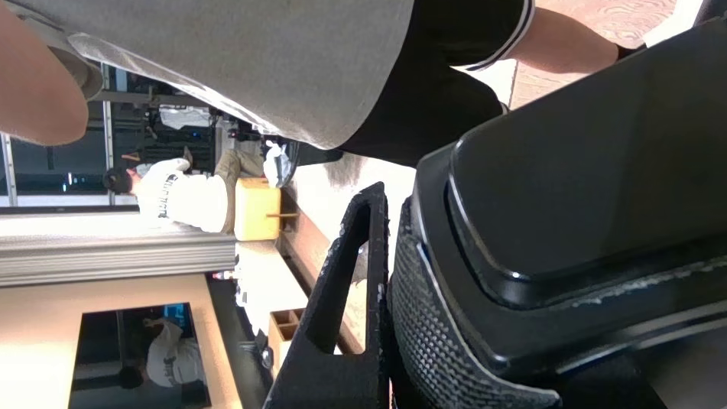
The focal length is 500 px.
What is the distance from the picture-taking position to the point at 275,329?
323.6cm

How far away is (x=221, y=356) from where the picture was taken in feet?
10.079

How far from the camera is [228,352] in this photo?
3.128 metres

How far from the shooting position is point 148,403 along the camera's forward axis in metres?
2.690

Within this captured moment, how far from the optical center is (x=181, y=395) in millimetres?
2780

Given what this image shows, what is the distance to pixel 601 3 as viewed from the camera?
55.44 inches

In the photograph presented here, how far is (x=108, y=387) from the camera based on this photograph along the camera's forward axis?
9.013ft

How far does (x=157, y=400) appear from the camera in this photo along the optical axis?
8.889ft
